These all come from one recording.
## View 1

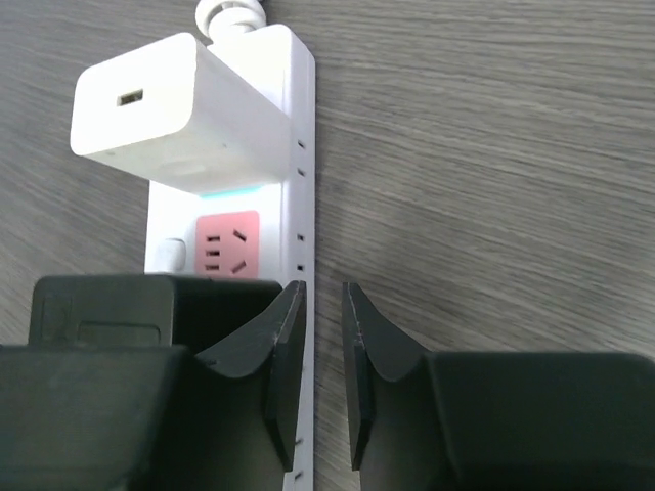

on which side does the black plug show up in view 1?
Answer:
left
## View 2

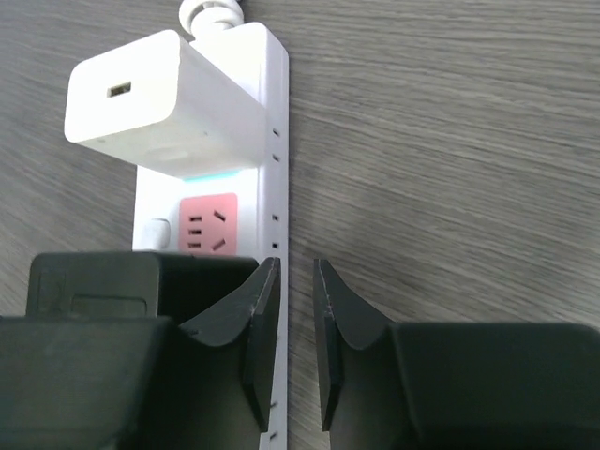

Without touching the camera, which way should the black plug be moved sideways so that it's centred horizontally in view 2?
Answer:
right
